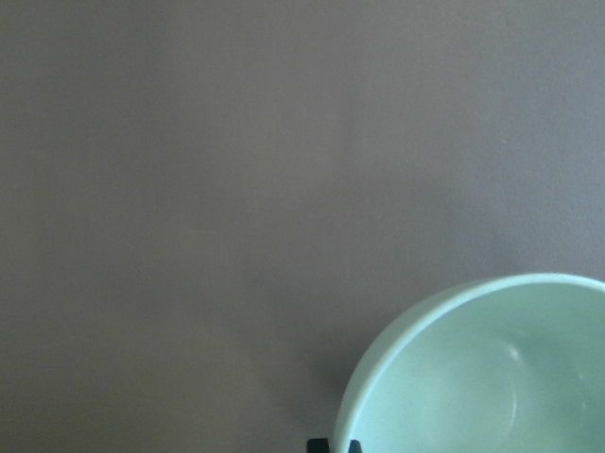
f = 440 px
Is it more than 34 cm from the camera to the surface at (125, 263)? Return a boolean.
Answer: false
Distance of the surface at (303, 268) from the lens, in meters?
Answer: about 0.210 m
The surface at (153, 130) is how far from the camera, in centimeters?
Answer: about 20.4 cm
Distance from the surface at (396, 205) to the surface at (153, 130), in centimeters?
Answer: about 12.0 cm
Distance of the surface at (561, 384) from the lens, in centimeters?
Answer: about 18.8 cm
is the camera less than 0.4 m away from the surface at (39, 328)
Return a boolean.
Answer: true
